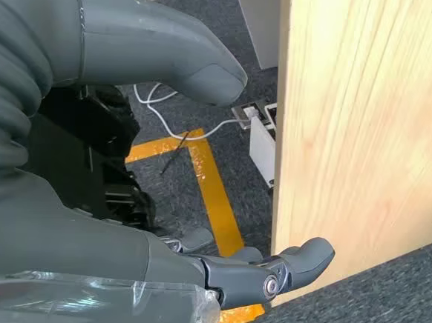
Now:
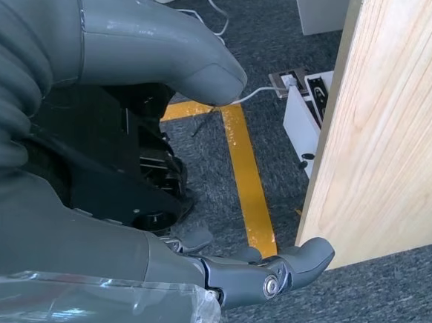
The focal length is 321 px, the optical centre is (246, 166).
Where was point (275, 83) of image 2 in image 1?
[238, 115]
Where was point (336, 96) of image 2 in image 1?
[283, 115]
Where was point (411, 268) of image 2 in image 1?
[388, 281]
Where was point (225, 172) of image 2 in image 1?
[196, 207]
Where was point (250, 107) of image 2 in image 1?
[216, 140]
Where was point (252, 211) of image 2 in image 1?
[226, 242]
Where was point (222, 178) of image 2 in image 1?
[193, 212]
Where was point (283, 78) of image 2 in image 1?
[245, 110]
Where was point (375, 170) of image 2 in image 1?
[333, 183]
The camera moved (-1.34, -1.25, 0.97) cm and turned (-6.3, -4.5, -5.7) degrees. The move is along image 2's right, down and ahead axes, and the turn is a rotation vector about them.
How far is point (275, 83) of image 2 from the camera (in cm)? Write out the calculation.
In image 1: (238, 115)
Lens distortion: small
Without the rotation = (238, 115) rotated by (6.3, 4.5, 5.7) degrees = (270, 79)
Shift in x = 270 - 275 = -5 px, too small to triangulate
Estimated depth ~ 94.7 cm
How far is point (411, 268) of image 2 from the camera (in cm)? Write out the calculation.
In image 1: (388, 281)
Lens distortion: small
Without the rotation = (388, 281) rotated by (6.3, 4.5, 5.7) degrees = (403, 261)
Shift in x = 403 - 411 = -8 px, too small to triangulate
Estimated depth ~ 66.2 cm
